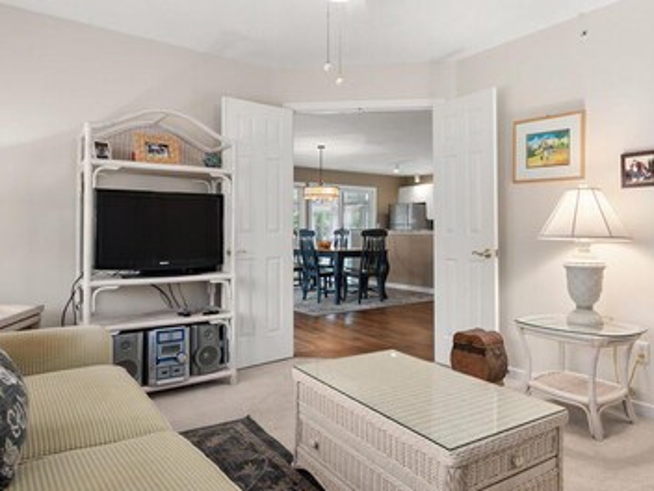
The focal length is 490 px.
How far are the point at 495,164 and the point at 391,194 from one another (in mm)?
7979

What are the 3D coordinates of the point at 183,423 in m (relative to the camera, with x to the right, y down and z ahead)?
(-0.78, 0.97, 2.85)

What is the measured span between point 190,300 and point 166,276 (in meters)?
0.49

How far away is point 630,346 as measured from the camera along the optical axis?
2.55 meters

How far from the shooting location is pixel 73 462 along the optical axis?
1.42 metres

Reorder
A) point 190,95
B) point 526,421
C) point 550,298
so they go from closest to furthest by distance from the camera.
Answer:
point 526,421 → point 550,298 → point 190,95

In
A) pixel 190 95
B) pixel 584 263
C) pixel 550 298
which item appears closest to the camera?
pixel 584 263

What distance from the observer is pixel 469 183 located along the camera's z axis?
3.62 metres

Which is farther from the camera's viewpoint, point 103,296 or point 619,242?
point 103,296

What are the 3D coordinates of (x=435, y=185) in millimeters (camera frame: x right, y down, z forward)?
(890, -494, 3886)

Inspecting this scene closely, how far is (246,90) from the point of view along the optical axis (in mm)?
4068

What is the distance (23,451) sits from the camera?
147 centimetres

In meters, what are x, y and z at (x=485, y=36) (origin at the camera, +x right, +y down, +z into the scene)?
(1.16, -1.52, 3.39)

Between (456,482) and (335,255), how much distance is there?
18.7 ft

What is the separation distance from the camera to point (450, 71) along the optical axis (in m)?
3.86

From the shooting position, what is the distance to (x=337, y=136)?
6.98m

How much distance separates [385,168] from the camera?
1044cm

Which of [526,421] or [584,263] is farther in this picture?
[584,263]

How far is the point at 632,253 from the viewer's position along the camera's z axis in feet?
9.13

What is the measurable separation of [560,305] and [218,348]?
2301 millimetres

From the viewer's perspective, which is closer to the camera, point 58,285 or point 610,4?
point 610,4

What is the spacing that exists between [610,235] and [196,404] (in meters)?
2.61

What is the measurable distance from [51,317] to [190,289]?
0.90 metres
